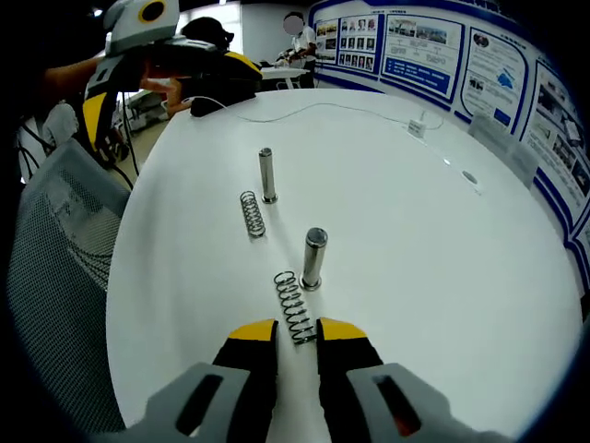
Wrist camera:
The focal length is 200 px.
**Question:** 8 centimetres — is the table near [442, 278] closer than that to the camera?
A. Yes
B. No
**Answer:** B

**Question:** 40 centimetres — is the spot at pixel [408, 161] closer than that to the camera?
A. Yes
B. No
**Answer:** A

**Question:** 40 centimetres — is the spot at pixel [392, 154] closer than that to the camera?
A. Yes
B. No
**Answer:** A

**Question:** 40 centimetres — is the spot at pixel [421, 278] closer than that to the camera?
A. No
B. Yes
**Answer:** B

